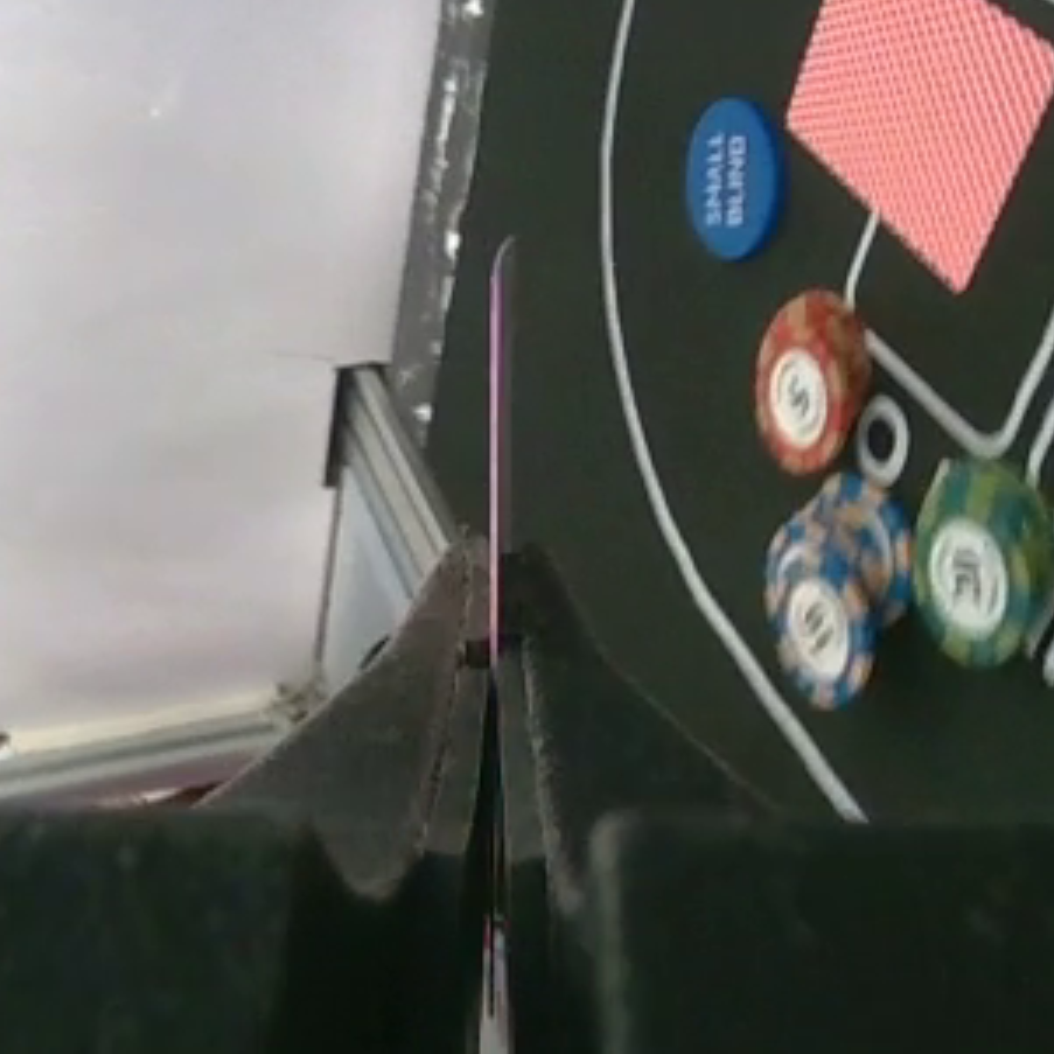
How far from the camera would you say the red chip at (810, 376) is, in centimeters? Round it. around 37 centimeters
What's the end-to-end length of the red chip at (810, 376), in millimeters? around 50 millimeters
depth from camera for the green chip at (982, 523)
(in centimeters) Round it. around 32 centimeters
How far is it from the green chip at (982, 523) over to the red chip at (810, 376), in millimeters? around 68 millimeters
